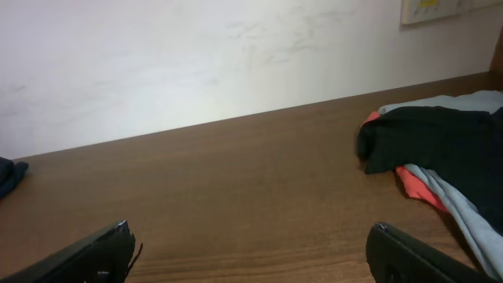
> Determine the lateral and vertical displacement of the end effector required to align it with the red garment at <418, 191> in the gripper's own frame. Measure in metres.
Right: 0.202 metres, down: 0.110 metres
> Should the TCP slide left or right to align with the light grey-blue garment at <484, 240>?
Right
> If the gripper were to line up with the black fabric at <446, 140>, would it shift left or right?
Right
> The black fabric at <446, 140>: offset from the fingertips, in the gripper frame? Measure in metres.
Right: 0.262 metres, down: 0.069 metres, forward: 0.238 metres
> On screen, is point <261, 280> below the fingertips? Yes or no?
Yes
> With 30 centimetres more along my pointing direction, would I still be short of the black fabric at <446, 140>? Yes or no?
No
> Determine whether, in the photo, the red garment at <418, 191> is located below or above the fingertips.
Above
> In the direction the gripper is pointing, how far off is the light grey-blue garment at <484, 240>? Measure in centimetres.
Approx. 10.2 centimetres
